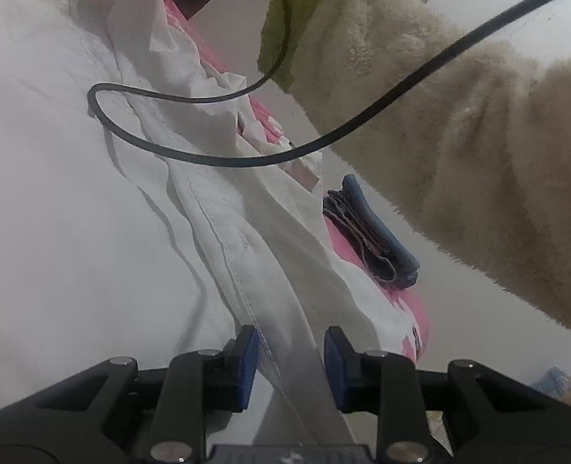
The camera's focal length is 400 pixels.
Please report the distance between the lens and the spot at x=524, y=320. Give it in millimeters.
~1285 millimeters

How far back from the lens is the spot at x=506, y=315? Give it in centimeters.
~131.3 centimeters

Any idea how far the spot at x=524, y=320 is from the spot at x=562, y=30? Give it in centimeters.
~124.9 centimeters

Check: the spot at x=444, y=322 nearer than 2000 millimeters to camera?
yes

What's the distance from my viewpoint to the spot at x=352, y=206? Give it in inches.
~24.7 inches

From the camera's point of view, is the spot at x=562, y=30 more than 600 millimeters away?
yes

